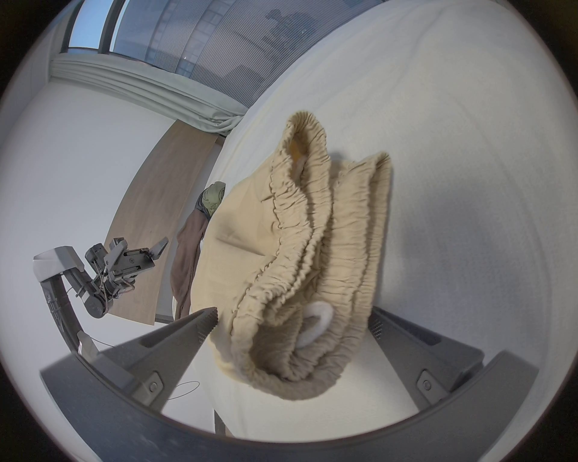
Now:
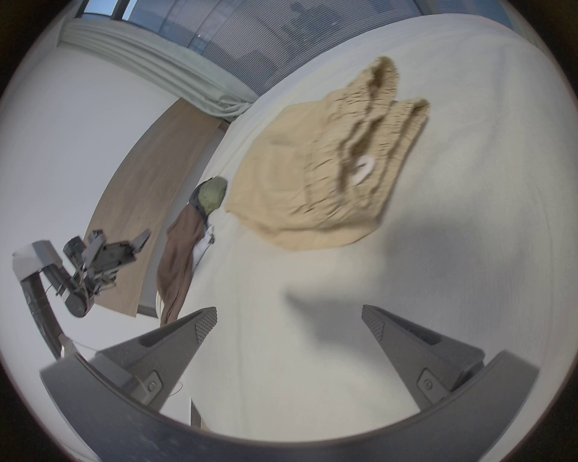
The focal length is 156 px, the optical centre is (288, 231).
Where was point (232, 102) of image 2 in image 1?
[224, 117]
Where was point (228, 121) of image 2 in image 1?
[223, 135]
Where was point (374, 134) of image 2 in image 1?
moved
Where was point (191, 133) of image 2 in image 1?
[191, 151]
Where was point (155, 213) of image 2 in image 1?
[166, 225]
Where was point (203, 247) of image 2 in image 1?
[207, 241]
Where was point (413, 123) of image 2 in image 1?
moved
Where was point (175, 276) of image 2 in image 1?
[186, 274]
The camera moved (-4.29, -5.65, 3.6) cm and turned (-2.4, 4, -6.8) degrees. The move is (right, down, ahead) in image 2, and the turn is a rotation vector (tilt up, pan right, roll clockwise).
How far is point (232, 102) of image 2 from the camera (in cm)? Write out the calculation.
In image 1: (224, 117)
Lens distortion: too large to triangulate
Depth ≈ 88.3 cm
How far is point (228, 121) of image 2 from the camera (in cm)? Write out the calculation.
In image 1: (223, 135)
Lens distortion: too large to triangulate
Depth ≈ 103.3 cm
